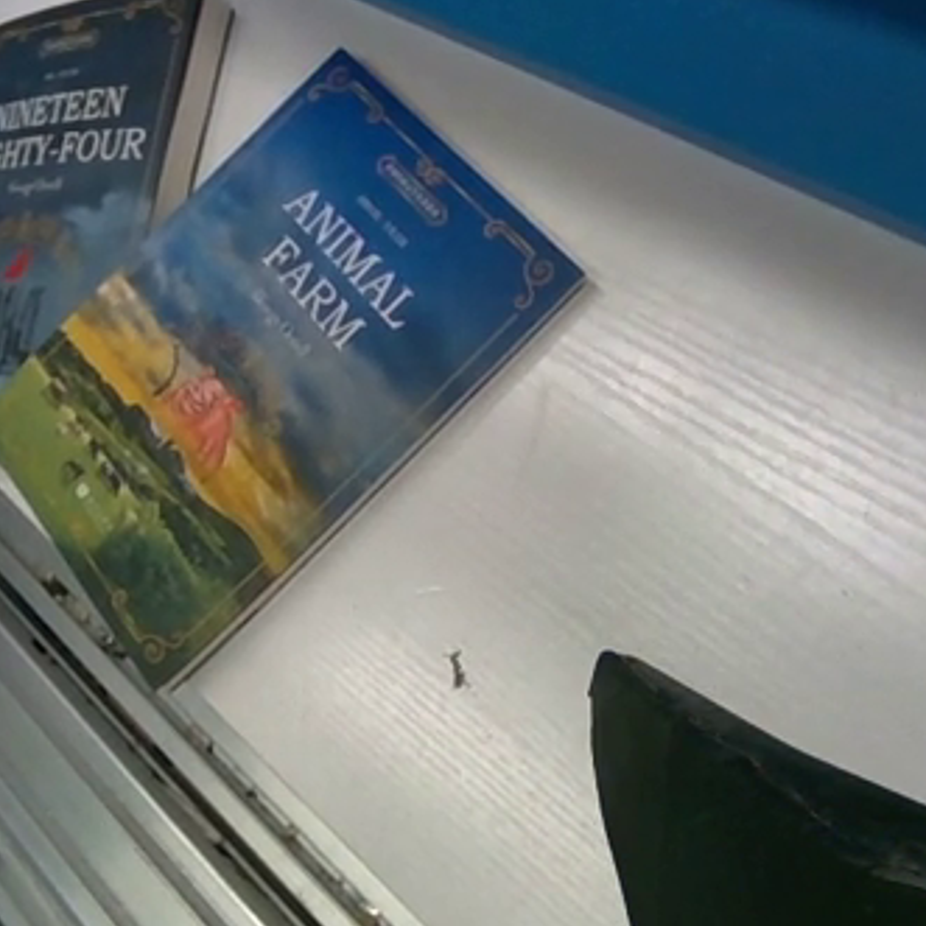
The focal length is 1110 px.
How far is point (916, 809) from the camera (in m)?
0.090
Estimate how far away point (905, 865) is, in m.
0.077
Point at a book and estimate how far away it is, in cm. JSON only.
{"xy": [342, 283], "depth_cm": 39.2}
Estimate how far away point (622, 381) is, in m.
0.343
